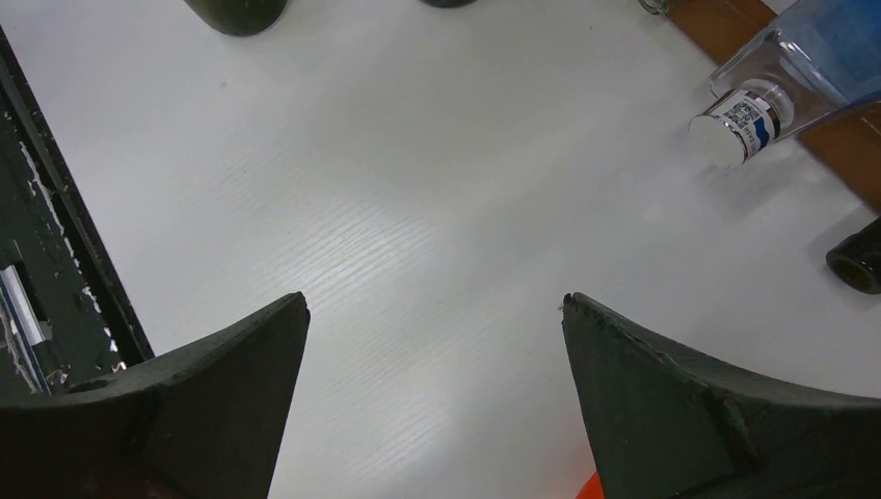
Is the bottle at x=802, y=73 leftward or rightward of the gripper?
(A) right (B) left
(A)
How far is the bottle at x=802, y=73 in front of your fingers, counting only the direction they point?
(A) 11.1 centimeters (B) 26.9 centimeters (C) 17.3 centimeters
(A)
